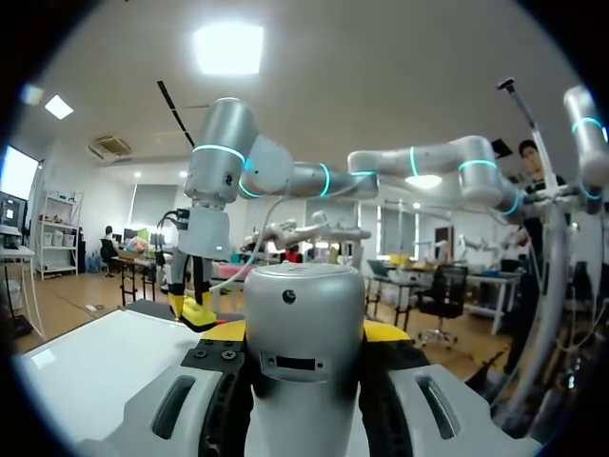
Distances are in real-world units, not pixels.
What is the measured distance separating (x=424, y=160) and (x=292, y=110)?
221.2 cm

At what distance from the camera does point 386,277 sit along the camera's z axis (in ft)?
6.90

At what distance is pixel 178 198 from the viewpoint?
4180 mm

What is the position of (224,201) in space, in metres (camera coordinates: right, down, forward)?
(-0.140, -0.057, 0.309)

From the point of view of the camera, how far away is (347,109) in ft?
6.69

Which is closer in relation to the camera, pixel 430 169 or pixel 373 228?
pixel 430 169

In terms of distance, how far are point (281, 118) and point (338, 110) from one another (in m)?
0.76

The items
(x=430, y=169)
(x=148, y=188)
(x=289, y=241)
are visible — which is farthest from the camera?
(x=148, y=188)

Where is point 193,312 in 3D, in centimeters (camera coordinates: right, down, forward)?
(-20.4, 13.6, 29.6)

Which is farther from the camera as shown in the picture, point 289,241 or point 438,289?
point 438,289

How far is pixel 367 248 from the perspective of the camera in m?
5.14

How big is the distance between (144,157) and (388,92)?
4584mm

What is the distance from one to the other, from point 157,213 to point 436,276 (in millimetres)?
5705

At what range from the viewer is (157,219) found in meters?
3.92

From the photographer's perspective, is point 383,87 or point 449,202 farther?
point 449,202

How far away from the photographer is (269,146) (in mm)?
360

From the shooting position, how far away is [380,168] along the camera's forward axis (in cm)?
59.7

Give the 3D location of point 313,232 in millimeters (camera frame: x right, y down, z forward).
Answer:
(31, -22, 1471)

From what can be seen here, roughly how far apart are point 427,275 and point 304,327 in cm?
437.3

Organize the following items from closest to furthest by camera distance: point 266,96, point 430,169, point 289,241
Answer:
point 430,169, point 289,241, point 266,96

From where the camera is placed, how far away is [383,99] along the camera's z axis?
1.75 meters

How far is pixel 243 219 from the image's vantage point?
15.558 ft

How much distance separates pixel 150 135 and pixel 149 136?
60mm
